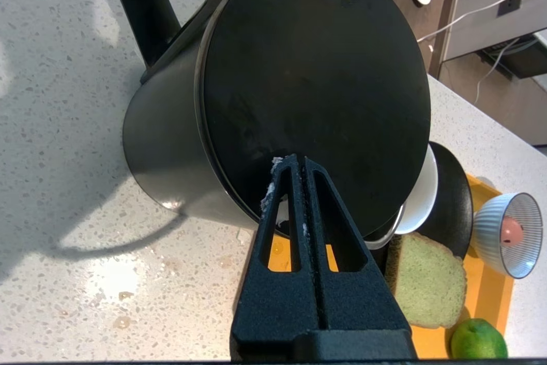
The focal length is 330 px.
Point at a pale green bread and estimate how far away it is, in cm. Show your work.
Location: (424, 274)
Edges: (419, 326), (432, 240)
Apparent size = √((432 − 419)² + (326 − 240)²) = 87 px
Actual size ≈ 10.2 cm
Depth = focal length × actual size / apparent size = 330 × 10.2 / 87 = 38.7 cm
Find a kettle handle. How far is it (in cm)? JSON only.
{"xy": [162, 38], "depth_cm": 22.6}
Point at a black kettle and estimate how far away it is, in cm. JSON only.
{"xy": [286, 76], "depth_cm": 12.4}
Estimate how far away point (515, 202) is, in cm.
44.4
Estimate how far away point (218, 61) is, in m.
0.113
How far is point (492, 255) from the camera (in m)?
0.425
